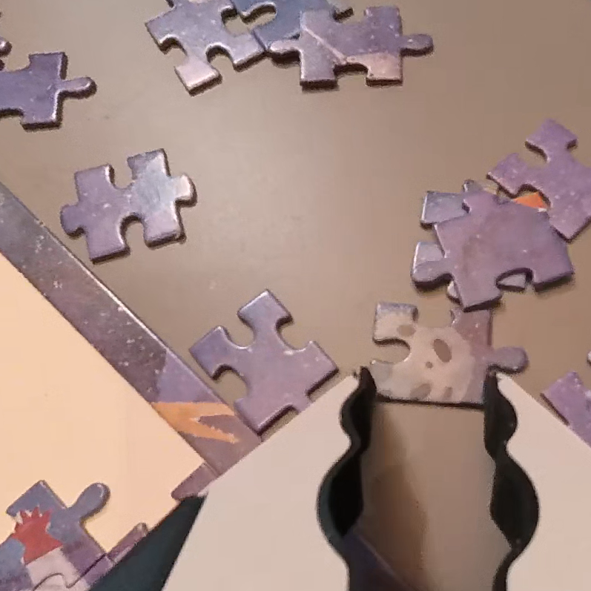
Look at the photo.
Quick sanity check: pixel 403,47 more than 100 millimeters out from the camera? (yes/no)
Yes.
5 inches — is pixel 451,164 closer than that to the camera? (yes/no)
No.
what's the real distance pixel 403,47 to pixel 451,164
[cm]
About 4.4 centimeters apart.
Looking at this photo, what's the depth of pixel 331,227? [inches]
It's about 7.1 inches away.
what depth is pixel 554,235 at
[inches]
Roughly 6.4 inches.
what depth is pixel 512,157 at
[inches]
Its depth is about 7.0 inches.
